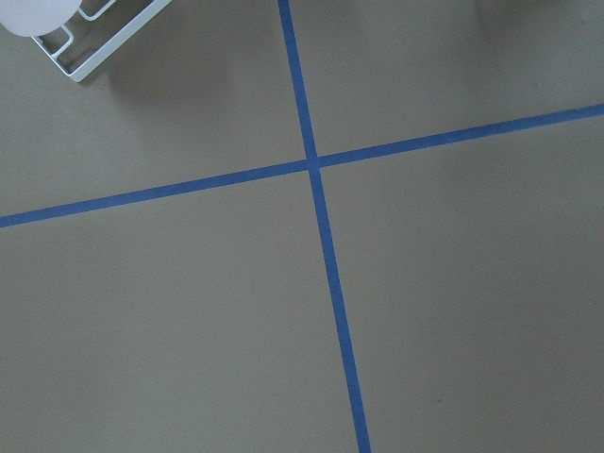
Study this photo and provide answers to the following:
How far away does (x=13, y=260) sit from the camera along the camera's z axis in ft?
1.304

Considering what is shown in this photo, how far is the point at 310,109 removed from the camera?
0.393m

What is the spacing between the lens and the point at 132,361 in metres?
0.381

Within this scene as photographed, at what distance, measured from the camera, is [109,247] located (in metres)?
0.392

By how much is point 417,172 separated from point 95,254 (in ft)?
0.965

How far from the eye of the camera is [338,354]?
14.59 inches

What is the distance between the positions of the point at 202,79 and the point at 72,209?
0.551ft

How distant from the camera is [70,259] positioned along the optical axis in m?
0.394

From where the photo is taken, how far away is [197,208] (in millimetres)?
391

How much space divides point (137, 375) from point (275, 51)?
1.026 ft

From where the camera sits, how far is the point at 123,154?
40.1 centimetres

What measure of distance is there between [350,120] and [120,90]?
8.46 inches

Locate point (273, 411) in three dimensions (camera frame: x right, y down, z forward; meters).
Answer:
(-0.025, 0.154, 0.369)

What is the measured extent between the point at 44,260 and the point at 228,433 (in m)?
0.224

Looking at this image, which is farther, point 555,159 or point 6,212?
point 6,212

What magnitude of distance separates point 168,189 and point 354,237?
171mm

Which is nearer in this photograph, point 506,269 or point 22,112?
point 506,269

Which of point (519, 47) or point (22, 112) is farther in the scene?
point (22, 112)

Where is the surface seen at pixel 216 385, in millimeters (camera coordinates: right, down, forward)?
(-73, 133, 375)

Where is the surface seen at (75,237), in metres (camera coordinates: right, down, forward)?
(-0.205, 0.007, 0.395)

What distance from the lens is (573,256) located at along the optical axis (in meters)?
0.366
